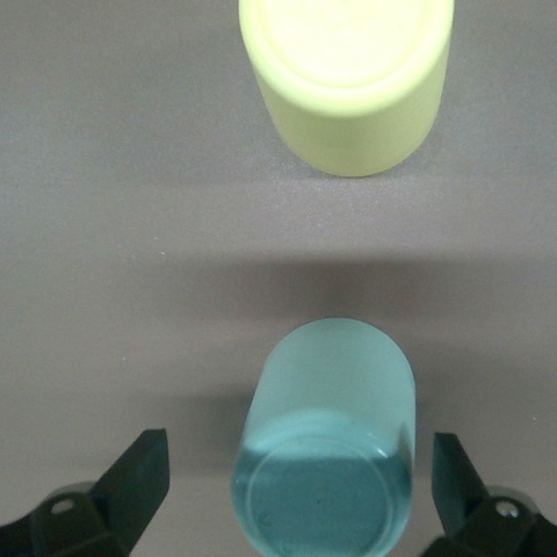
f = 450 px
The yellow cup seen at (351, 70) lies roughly 12.5 cm from the fingertips.
